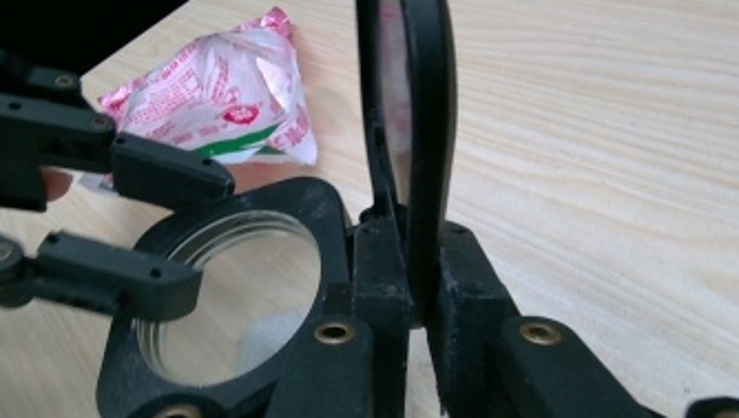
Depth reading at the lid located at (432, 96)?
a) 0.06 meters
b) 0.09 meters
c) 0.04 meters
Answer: a)
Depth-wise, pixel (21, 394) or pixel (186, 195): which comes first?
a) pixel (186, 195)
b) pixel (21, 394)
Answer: a)
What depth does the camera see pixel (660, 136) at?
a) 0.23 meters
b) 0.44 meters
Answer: a)
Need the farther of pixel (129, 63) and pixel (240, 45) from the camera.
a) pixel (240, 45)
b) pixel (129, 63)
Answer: b)
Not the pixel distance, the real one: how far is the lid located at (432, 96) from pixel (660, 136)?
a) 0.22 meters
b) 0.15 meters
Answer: a)
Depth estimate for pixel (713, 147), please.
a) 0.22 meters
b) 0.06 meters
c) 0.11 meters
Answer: a)
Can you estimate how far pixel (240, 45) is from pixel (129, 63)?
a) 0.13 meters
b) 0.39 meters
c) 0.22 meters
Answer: c)
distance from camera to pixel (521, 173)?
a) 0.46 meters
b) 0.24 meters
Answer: b)
